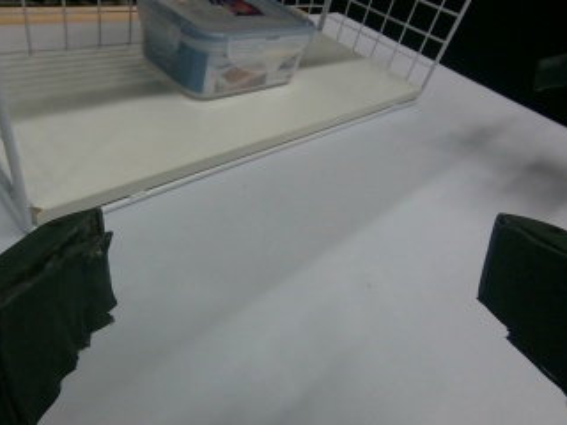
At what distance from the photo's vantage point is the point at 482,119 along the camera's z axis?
44.4cm

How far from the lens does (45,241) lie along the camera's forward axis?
0.216ft

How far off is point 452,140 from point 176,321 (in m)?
0.322

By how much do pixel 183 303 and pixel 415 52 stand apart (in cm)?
54.1

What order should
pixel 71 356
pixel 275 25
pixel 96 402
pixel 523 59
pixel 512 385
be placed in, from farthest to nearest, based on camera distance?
1. pixel 523 59
2. pixel 275 25
3. pixel 512 385
4. pixel 96 402
5. pixel 71 356

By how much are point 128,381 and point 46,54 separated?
0.251 metres

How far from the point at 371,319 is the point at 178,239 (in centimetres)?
10.6

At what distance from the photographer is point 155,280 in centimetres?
17.5

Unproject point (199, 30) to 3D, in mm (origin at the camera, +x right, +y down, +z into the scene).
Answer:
(-54, -117, 244)

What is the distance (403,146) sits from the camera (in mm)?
345

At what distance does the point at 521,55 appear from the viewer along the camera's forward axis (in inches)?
23.96

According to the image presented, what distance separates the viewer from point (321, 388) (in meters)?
0.162

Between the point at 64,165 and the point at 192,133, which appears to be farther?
the point at 192,133

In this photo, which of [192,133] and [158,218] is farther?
[192,133]

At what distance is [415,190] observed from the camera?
0.296m

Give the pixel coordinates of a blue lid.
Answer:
(224, 25)

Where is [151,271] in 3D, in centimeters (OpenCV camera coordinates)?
(-6.3, 2.8, 17.9)

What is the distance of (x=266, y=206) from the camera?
236 mm
